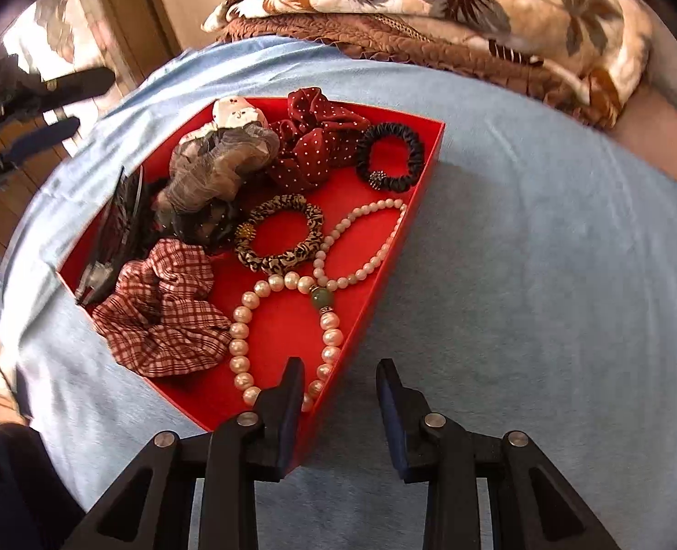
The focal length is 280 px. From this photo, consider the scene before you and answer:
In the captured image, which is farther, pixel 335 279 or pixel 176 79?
pixel 176 79

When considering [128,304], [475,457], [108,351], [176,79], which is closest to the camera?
[475,457]

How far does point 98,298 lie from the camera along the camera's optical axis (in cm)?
12.2

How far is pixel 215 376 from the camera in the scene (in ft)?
0.424

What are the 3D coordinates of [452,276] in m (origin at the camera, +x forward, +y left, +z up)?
(0.154, -0.066, -0.001)

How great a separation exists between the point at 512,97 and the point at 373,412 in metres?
0.409

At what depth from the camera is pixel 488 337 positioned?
0.133 m

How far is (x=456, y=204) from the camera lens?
0.182m

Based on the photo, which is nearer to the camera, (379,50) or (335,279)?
(335,279)

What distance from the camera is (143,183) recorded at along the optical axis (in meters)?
0.154

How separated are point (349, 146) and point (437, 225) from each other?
3.36 inches

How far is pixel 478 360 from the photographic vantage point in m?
0.128

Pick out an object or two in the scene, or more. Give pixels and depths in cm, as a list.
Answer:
- blue bedsheet (551, 297): 14.1 cm

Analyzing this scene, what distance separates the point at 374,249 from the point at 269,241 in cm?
6.4

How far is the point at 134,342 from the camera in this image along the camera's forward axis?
0.105 meters

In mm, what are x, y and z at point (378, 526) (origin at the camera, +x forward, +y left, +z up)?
(89, -18, -114)

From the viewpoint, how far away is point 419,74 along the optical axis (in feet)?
0.989

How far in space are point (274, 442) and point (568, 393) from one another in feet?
0.510
